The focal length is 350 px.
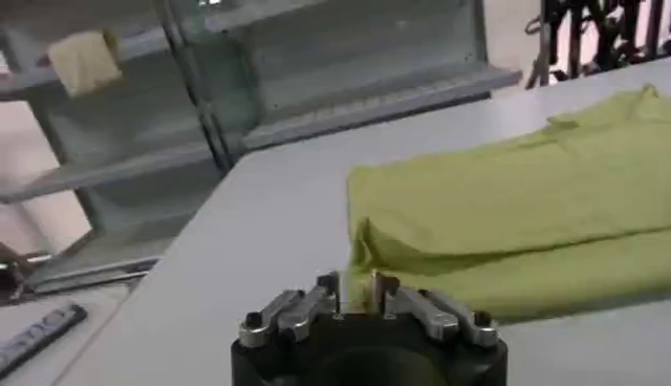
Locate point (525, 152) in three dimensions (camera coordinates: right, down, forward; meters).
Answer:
(0.221, -0.052, 0.402)

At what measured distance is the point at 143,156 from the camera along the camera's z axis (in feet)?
4.153

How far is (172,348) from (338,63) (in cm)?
129.4

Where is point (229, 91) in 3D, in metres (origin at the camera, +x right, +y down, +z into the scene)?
(-0.358, -0.352, 1.151)

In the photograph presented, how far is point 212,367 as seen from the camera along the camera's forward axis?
23.9 cm

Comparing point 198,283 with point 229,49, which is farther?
point 229,49

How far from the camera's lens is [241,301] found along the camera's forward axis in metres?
0.297

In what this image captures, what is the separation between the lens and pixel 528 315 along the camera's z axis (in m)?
0.217

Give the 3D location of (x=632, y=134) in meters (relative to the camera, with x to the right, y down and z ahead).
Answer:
(0.321, -0.068, 0.371)

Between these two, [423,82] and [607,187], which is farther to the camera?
[423,82]

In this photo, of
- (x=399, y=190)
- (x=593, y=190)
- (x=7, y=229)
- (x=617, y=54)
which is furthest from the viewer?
(x=7, y=229)

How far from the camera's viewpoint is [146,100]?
1.470 metres

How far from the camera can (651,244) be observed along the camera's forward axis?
0.238m

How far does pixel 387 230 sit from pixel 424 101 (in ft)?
2.853

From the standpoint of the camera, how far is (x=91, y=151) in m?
1.559

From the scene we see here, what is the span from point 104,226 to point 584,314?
1.969 metres

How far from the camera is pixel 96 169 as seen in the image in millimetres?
1277

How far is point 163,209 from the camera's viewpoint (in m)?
1.643

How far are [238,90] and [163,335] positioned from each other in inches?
43.55

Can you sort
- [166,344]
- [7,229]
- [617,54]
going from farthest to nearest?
[7,229], [617,54], [166,344]

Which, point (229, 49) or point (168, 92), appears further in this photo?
point (168, 92)

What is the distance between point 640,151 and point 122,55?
49.96 inches

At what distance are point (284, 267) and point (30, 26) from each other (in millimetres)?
1764
